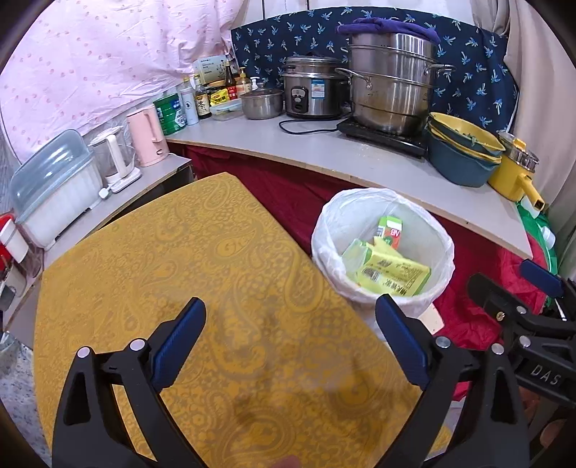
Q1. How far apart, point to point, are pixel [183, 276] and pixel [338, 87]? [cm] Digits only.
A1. 80.3

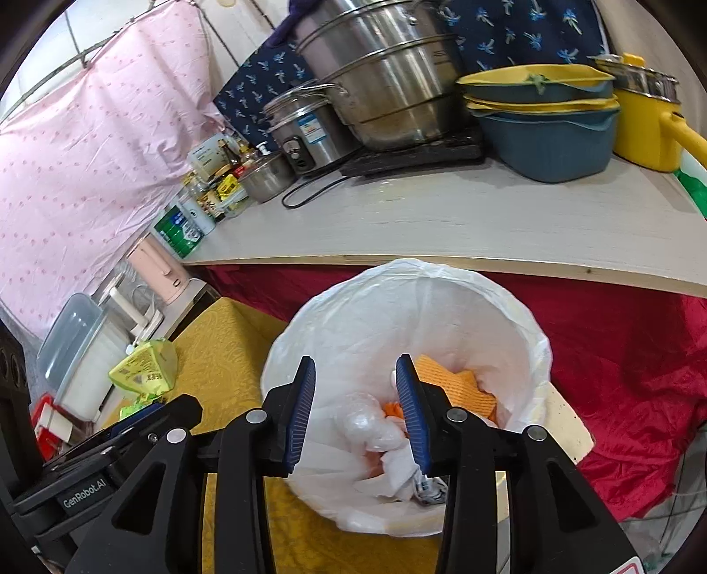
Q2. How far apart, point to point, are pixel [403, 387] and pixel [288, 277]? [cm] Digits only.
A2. 63.5

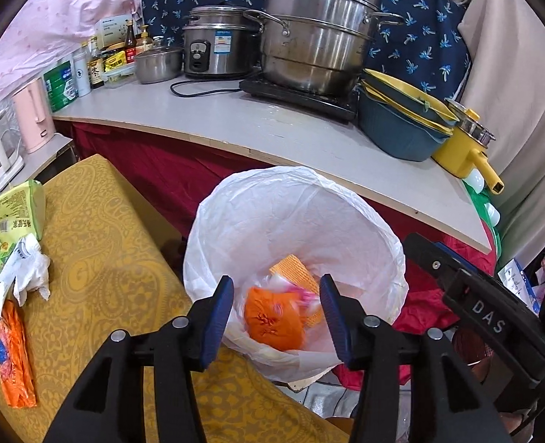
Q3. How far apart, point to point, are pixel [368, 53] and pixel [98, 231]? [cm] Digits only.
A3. 65.1

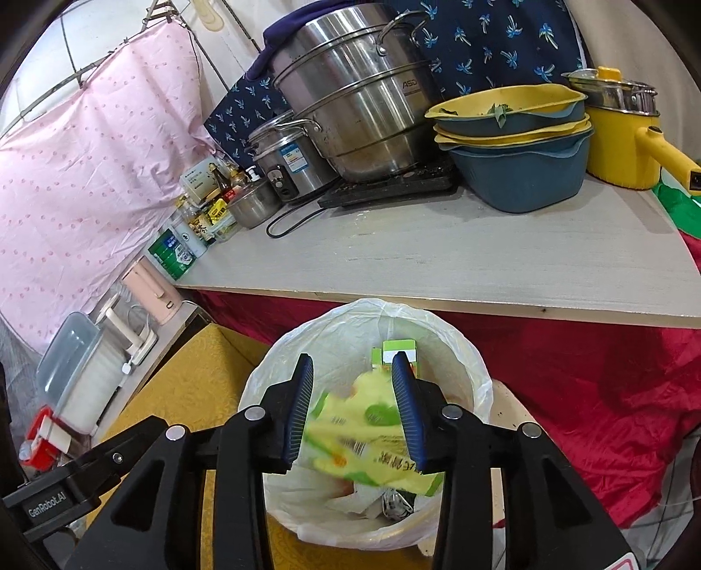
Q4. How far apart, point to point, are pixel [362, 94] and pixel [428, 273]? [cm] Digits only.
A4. 29.7

